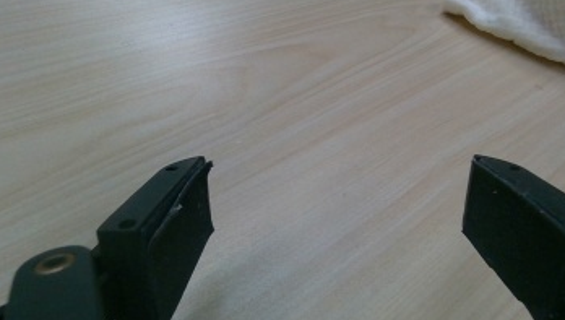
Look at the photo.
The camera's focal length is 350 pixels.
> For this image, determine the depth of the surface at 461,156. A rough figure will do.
Approximately 18 cm.
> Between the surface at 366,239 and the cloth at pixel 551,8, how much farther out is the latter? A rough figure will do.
Close to 9 cm.
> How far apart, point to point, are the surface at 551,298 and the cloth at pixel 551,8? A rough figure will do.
They're about 26 cm apart.
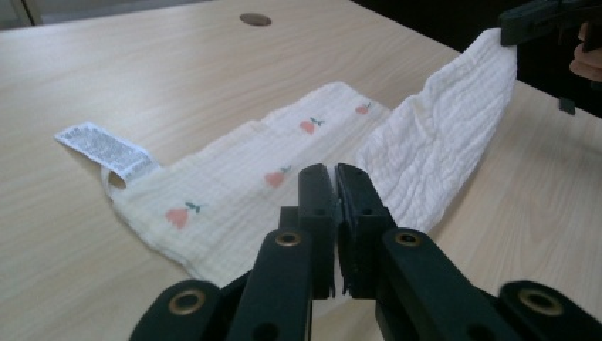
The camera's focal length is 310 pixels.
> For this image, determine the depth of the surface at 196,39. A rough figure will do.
Approximately 40 cm.
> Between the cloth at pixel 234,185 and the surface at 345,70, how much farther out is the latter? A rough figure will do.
Close to 17 cm.
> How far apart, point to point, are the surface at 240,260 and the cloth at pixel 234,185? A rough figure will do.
They're about 6 cm apart.
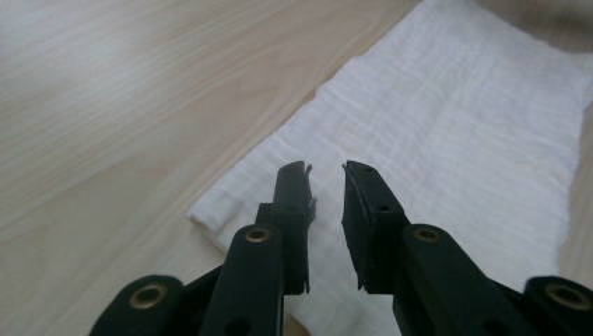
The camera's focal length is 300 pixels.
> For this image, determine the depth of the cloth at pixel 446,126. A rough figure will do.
Approximately 19 cm.
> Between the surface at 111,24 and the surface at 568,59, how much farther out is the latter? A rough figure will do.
Close to 4 cm.
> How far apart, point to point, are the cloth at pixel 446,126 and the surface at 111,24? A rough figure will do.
They're about 23 cm apart.
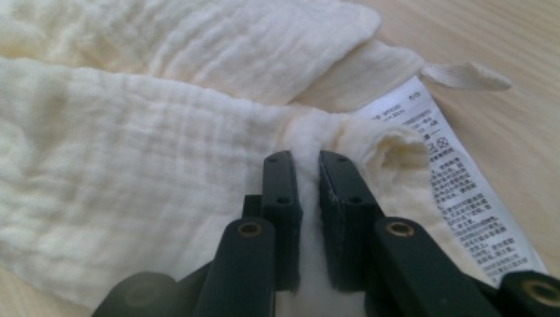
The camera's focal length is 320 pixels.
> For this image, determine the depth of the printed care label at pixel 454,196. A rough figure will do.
Approximately 9 cm.
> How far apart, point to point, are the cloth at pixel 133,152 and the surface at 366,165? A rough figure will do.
They're about 8 cm apart.
